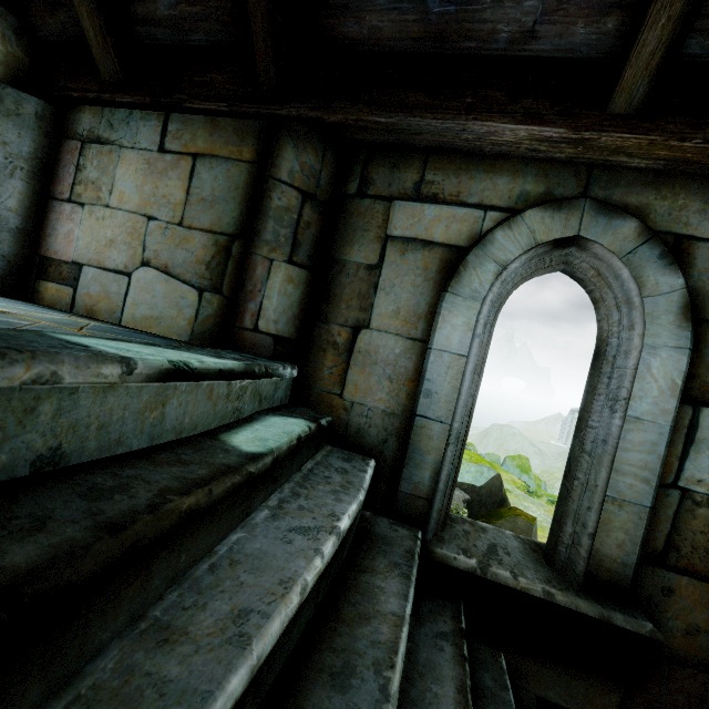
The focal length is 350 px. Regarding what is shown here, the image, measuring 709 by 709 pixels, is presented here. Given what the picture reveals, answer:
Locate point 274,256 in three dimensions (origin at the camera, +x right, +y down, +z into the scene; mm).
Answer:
(-502, -613, 2217)

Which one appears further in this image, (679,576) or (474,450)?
(474,450)

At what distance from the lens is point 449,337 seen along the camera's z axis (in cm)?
216

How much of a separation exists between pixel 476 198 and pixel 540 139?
0.43m

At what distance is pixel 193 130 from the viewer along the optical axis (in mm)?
2346

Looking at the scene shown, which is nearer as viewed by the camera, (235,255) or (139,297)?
(235,255)

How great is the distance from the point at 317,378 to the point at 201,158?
1.63m

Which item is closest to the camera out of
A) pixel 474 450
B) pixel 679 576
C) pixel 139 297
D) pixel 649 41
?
pixel 649 41

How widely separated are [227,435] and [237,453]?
18 centimetres

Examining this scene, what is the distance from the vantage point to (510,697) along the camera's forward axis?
66.4 inches

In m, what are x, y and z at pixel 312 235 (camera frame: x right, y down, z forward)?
(-0.27, -0.78, 2.33)

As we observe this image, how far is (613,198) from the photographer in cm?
200

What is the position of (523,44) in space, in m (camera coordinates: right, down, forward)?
(0.84, -1.55, 1.77)

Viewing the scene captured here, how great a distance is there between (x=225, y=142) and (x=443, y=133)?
1.38 m

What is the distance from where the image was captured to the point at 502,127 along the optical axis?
183 cm

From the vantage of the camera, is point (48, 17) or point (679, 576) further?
point (48, 17)

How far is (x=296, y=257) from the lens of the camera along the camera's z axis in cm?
229

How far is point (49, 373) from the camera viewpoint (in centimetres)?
79

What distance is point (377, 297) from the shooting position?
229cm

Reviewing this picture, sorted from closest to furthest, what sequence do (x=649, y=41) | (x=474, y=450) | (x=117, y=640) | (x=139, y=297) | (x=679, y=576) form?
(x=117, y=640)
(x=649, y=41)
(x=679, y=576)
(x=139, y=297)
(x=474, y=450)

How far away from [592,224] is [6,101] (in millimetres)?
3816

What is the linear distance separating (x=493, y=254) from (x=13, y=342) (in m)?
2.15

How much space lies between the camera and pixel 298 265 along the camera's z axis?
2305 mm
